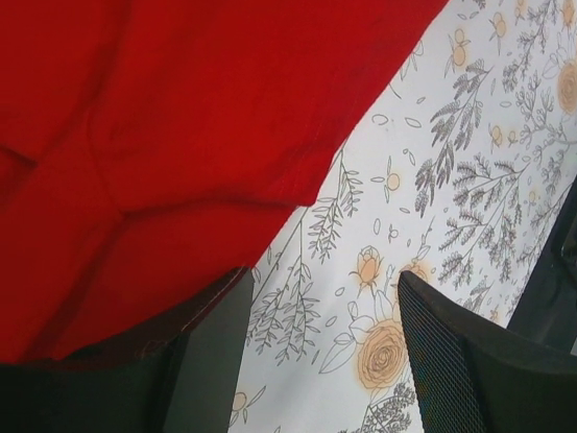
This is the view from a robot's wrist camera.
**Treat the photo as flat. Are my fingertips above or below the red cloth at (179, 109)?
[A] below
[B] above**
A

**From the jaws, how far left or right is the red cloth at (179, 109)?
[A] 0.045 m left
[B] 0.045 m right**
A

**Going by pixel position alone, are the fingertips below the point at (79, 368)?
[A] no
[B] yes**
A

